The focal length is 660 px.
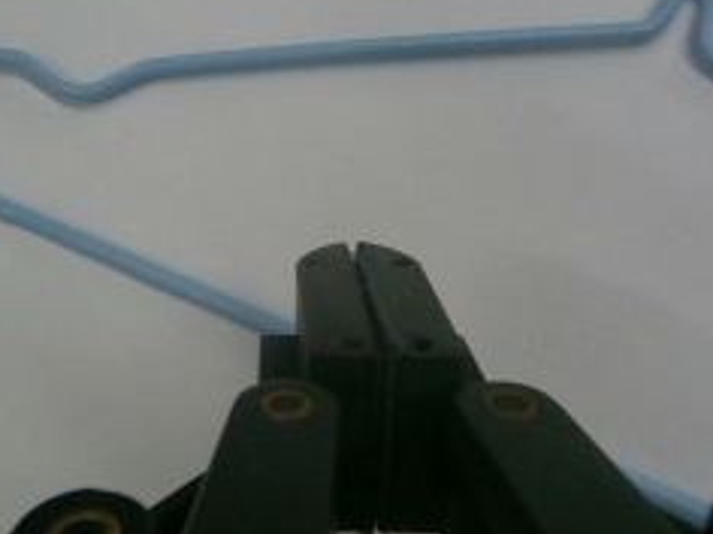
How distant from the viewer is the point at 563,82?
0.538 feet

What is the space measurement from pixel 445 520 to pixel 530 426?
0.056ft

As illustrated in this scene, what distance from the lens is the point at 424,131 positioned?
16.3 cm

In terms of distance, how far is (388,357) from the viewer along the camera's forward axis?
7.8cm

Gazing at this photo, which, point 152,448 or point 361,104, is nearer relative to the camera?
point 152,448

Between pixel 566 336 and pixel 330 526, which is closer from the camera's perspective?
pixel 330 526

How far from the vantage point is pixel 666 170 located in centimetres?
15.6

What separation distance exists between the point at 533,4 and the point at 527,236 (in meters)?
0.062

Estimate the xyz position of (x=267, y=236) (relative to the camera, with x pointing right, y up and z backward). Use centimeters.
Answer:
(-2.2, 0.7, -15.8)

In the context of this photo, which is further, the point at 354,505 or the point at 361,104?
the point at 361,104

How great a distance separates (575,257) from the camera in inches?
5.99

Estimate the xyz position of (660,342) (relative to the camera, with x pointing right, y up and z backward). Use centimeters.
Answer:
(6.4, -1.6, -14.6)

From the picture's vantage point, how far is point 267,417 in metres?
0.069

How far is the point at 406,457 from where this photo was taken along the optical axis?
78mm

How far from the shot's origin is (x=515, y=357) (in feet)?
0.482

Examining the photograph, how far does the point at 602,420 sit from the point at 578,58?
0.283ft

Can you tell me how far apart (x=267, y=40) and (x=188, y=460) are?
0.108 m
